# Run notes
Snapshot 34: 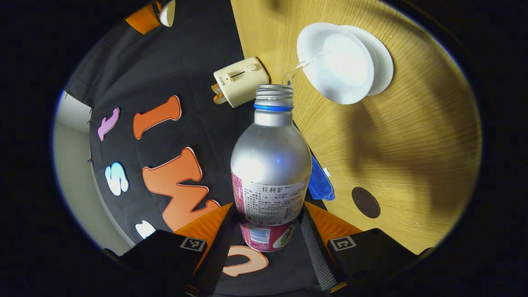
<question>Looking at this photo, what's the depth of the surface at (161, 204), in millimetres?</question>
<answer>The camera is 462 millimeters from the surface at (161, 204).</answer>
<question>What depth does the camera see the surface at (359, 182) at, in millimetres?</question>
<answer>228 millimeters, roughly.</answer>
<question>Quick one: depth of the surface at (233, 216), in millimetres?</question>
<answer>It's 120 millimeters away.</answer>
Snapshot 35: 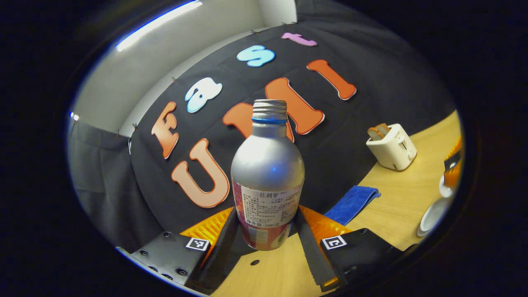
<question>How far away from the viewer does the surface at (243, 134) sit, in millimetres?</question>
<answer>It's 517 millimeters away.</answer>
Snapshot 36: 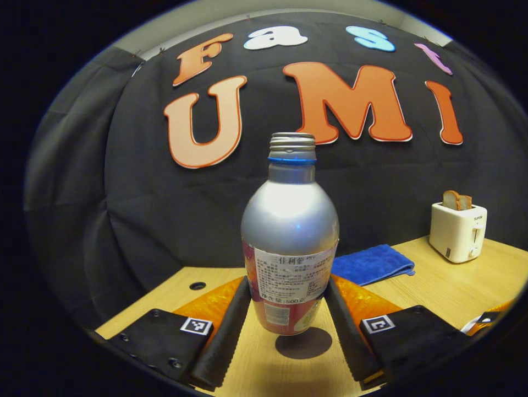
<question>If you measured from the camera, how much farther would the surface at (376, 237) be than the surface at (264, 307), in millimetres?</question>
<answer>324 millimeters behind.</answer>
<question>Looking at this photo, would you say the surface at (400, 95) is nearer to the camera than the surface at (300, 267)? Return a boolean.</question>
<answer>false</answer>
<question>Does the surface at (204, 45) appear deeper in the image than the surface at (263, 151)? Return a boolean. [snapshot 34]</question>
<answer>true</answer>
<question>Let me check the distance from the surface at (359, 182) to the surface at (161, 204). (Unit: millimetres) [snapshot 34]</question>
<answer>Estimated: 705 millimeters.</answer>
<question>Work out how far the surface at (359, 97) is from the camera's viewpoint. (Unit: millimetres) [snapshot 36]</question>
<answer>Its depth is about 354 millimeters.</answer>
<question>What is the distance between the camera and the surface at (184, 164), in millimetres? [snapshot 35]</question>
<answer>I'd estimate 547 millimeters.</answer>
